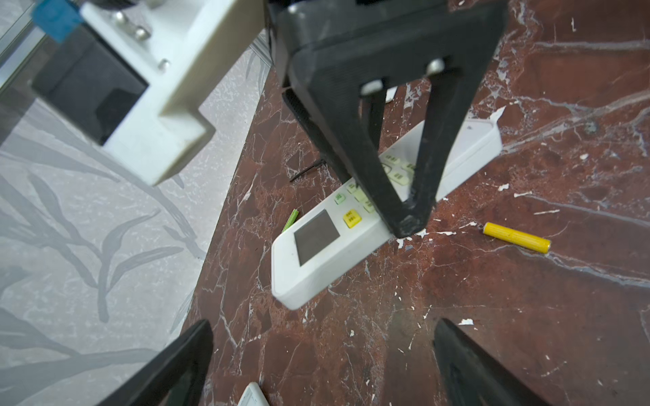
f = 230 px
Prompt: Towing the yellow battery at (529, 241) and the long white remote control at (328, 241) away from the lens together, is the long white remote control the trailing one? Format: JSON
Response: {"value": "yes"}

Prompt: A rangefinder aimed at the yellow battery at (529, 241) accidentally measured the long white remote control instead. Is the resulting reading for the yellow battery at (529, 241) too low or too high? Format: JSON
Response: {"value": "too low"}

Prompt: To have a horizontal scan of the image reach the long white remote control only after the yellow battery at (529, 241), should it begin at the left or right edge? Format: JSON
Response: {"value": "right"}

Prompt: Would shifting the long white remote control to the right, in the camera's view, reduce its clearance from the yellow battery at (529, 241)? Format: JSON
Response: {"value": "yes"}

